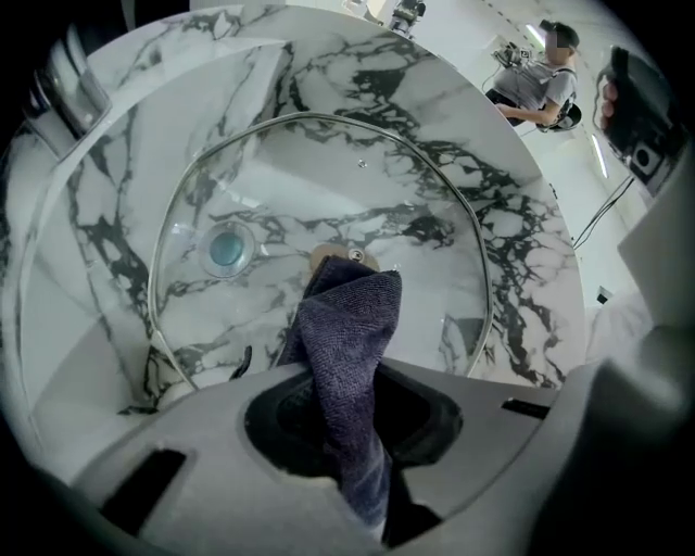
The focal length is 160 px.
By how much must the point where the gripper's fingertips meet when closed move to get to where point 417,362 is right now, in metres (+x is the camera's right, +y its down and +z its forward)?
(0.076, 0.048, 0.063)

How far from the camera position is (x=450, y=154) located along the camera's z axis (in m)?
0.154

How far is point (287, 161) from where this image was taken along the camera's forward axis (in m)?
0.178

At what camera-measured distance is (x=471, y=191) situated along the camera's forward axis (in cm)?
18.3

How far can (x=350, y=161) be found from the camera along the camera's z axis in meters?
0.204

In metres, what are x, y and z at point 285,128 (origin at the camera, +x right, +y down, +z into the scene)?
(-0.089, -0.212, 0.180)

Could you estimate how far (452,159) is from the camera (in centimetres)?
15.8

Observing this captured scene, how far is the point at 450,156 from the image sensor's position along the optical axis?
0.513 ft

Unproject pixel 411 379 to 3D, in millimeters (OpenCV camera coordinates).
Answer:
(31, 51, 70)

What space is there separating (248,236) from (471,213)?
249mm

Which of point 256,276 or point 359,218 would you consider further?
point 359,218

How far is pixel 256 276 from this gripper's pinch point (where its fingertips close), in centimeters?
11.3

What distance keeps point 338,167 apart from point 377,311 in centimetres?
20.0

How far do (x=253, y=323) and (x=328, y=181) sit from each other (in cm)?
18.2

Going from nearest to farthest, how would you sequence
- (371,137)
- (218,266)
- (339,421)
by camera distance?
(339,421)
(218,266)
(371,137)

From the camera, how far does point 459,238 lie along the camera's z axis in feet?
0.709

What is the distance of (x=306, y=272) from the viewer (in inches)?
6.31

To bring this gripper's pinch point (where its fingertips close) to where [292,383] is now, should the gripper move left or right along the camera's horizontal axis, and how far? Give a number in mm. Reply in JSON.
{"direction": "left", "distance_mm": 34}

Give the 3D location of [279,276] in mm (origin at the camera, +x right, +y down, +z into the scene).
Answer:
(-65, 0, 152)

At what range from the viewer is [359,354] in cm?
7.7

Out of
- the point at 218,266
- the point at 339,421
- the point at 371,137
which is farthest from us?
the point at 371,137

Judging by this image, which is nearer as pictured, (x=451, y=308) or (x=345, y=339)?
(x=345, y=339)

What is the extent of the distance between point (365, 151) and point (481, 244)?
192 mm

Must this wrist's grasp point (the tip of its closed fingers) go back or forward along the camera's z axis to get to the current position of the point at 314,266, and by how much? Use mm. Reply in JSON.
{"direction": "forward", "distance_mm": 53}

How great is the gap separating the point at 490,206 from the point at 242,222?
32.0 cm

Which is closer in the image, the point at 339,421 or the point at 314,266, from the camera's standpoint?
the point at 339,421

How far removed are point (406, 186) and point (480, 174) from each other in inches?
4.12
